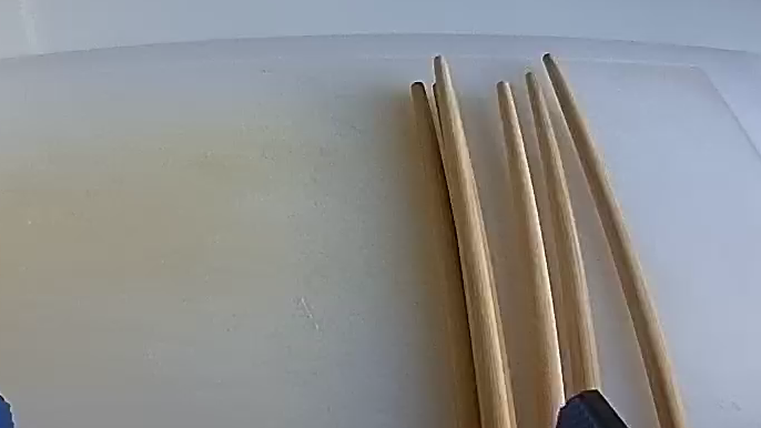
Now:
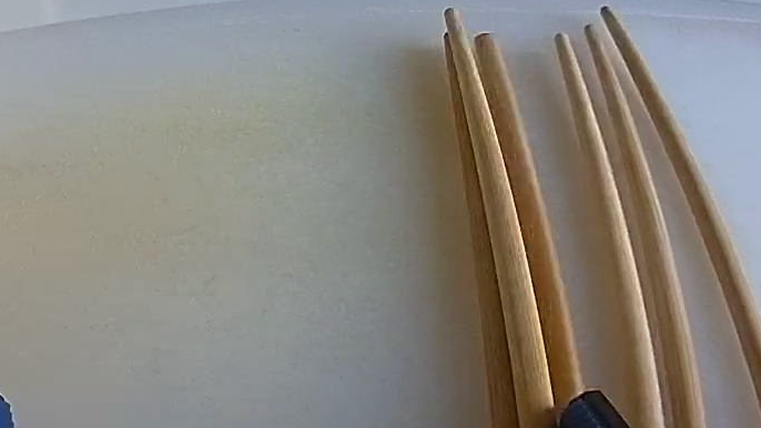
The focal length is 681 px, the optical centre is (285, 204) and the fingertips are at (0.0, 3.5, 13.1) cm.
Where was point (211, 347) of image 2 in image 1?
[194, 360]
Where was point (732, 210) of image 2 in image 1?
[649, 249]
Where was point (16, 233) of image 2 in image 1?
[16, 252]
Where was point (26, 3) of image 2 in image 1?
[14, 28]
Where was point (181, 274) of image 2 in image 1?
[168, 294]
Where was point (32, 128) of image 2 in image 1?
[27, 154]
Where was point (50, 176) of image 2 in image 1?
[46, 201]
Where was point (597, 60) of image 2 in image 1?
[534, 107]
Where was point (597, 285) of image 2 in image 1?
[521, 319]
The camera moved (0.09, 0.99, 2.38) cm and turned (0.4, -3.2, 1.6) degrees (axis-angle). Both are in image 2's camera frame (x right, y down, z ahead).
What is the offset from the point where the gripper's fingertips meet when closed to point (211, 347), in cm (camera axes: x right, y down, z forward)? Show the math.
Same point in image 1: (194, 360)
Lens distortion: too large to triangulate
Estimated depth ≈ 13.8 cm
Right of the camera = (x - centre x) · depth / focal length = (211 - 285) · 13.8 / 681 = -1.5 cm
Down from the camera = (y - centre y) · depth / focal length = (347 - 204) · 13.8 / 681 = 2.9 cm
From the fingertips = (right, down, depth) - fingertips = (-1.5, 2.9, 13.8) - (0.0, 3.5, 13.1) = (-1.5, -0.6, 0.7) cm
If I closed now, would that point be between the fingertips? maybe
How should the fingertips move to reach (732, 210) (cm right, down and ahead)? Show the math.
Same point in image 1: (649, 249)
Lens distortion: too large to triangulate
Estimated depth ≈ 15.5 cm
Right of the camera ≈ 12.0 cm
Down from the camera ≈ 0.2 cm
From the fingertips = (right, down, depth) - fingertips = (12.0, 0.2, 15.5) - (0.0, 3.5, 13.1) = (12.0, -3.3, 2.4) cm
If I closed now, would that point be between the fingertips? no
